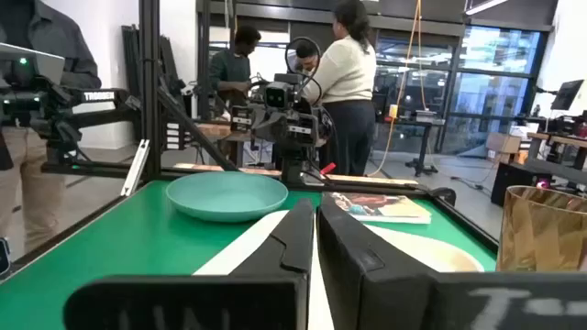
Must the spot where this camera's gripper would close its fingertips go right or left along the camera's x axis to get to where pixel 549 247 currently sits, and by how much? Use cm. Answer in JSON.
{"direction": "right", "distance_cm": 26.8}

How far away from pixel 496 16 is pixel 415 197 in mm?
5181

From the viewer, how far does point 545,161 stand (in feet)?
10.36

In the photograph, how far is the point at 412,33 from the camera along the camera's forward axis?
172.19 inches

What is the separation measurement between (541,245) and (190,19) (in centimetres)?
406.1

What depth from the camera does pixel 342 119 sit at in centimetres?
157.9

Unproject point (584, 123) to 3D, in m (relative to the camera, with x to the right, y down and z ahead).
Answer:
(2.904, -0.389, 2.921)

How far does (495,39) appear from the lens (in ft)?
14.98

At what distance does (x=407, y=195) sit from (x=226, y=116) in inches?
63.07

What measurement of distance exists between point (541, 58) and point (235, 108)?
588.8 centimetres

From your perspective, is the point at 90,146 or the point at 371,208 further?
the point at 90,146

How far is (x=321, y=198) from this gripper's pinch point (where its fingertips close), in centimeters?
61.1

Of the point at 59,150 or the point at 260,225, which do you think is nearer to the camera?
the point at 260,225

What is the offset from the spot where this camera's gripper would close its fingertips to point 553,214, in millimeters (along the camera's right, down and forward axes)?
(265, 37, 201)

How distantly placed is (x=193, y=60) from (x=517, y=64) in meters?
4.92

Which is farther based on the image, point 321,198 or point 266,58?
point 266,58

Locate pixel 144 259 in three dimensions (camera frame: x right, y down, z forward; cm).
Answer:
(-21.1, 13.9, 42.3)

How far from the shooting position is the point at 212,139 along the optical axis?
173.0cm

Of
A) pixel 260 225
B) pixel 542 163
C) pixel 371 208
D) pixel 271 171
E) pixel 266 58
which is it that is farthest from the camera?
pixel 266 58

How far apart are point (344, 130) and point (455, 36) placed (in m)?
4.05

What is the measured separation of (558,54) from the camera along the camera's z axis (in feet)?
13.99

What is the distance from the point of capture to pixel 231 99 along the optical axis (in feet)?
7.06

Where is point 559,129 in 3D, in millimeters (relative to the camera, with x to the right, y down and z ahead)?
(2861, -352, 3150)

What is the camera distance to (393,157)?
4.54 metres

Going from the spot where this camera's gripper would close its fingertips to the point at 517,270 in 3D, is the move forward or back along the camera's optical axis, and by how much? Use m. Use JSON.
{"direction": "forward", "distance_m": 0.233}

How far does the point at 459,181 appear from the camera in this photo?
12.229 ft

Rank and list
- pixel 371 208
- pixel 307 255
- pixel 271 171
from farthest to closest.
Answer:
pixel 271 171
pixel 371 208
pixel 307 255
